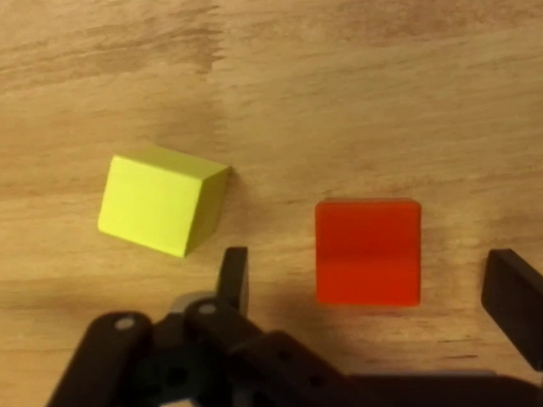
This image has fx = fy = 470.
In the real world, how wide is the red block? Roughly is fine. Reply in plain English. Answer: Edge to edge, the red block spans 32mm.
